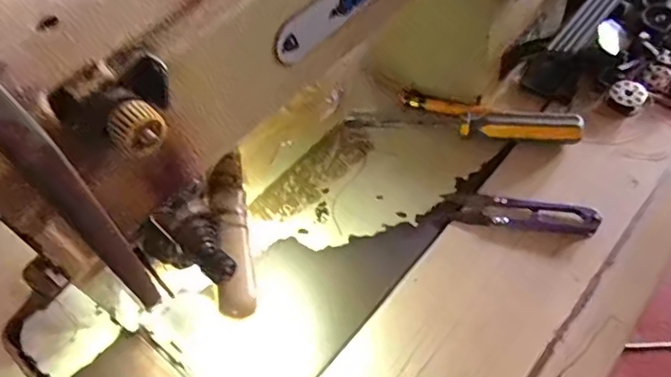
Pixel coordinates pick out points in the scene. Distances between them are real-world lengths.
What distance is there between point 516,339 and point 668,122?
20.8 cm

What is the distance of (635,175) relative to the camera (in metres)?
0.38

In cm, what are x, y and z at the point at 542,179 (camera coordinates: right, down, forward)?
(14.7, -0.7, 38.4)

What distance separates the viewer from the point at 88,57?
166 millimetres

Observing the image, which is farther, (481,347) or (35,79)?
(481,347)

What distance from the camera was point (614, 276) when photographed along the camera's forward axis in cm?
34.6

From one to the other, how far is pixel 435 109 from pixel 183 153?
0.26m

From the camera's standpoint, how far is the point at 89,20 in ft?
0.57

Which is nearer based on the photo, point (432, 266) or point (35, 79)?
point (35, 79)

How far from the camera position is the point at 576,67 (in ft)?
1.39

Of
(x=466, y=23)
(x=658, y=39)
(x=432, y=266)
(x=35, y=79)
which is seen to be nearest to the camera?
(x=35, y=79)

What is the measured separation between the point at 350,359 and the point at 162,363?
0.375 ft

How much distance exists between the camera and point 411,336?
32.2 centimetres

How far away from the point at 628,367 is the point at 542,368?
878mm

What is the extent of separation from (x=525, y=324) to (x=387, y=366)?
0.283ft

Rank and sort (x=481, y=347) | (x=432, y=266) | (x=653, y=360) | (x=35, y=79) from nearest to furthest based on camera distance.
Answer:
1. (x=35, y=79)
2. (x=481, y=347)
3. (x=432, y=266)
4. (x=653, y=360)

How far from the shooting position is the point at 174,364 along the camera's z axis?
328 millimetres

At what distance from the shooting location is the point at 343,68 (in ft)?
1.50

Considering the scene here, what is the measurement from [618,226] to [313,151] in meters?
0.22

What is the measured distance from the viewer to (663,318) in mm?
1072

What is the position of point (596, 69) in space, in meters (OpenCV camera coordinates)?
(0.203, -0.092, 0.420)

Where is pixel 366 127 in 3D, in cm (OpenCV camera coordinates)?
(2.4, -4.8, 42.5)

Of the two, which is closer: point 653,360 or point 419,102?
point 419,102
